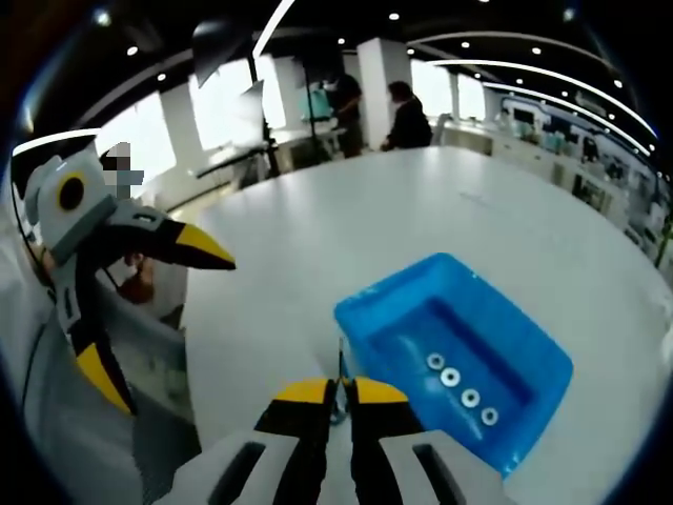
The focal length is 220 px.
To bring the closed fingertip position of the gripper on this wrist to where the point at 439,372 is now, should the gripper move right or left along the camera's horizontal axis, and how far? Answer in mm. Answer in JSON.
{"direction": "right", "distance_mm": 80}

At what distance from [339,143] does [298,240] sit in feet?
7.26

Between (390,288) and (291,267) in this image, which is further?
(291,267)

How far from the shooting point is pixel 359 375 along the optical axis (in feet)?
0.56

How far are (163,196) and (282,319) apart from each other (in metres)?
4.43

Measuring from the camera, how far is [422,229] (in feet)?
1.08

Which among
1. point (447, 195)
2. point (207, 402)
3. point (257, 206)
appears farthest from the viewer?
point (257, 206)

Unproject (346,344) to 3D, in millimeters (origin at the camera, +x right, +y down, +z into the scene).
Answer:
(7, 69, 196)

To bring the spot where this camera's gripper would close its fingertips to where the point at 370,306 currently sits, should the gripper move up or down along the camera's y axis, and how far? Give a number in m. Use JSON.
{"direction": "up", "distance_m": 0.031}

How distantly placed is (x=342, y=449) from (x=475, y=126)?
4.51m

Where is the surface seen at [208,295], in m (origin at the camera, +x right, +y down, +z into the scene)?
(-0.180, 0.036, 0.270)

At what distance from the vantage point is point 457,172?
558mm

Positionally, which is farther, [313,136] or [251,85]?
[313,136]

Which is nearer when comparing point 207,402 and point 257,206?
point 207,402

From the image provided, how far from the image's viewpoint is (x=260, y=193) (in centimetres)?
56.4

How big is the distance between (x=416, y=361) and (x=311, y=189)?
0.46 meters

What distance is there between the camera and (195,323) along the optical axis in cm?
23.1

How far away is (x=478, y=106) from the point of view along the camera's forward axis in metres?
3.45

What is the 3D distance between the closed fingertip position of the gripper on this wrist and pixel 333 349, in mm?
70

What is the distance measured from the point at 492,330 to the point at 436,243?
0.17 m

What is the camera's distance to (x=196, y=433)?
137 millimetres

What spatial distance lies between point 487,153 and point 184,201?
16.261 ft

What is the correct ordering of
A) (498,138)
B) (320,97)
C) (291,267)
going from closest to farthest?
(291,267) → (320,97) → (498,138)

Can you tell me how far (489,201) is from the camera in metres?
0.40

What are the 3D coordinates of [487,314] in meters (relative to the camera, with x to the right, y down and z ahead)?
(0.130, 0.040, 0.162)

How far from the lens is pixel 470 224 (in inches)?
12.94

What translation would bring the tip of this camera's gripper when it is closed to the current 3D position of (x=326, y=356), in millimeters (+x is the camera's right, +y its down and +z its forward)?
(-15, 17, 64)
